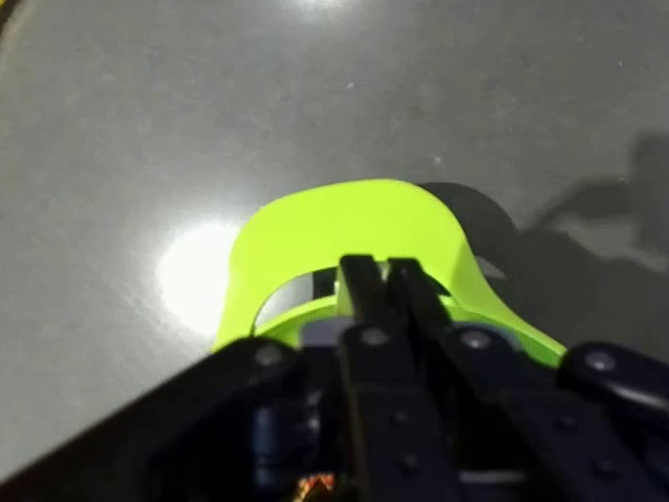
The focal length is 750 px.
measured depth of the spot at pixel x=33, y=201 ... 374 mm
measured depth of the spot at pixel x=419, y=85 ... 353 mm
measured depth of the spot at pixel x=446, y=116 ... 352 mm
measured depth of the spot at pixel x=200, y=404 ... 106 mm
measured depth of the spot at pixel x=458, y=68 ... 351 mm
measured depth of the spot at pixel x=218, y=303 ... 365 mm
